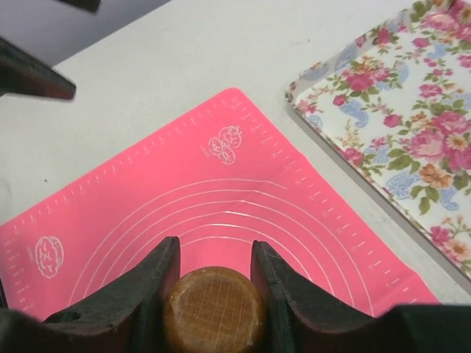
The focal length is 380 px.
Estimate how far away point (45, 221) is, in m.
0.385
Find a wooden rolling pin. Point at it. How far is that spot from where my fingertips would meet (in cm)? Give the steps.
Where the fingertips would meet: at (215, 248), depth ≈ 14.9 cm
Wooden rolling pin: at (214, 303), depth ≈ 9.5 cm
Ahead = object depth - fingertip depth = 9.5 - 14.9 = -5.4 cm
Right of the fingertips ≈ 0.1 cm
Down from the fingertips ≈ 0.7 cm
Distance = sqrt(ahead^2 + right^2 + down^2) = sqrt((-5.4)^2 + 0.1^2 + 0.7^2) = 5.4 cm
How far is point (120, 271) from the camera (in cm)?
34.0
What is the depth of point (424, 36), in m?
0.392
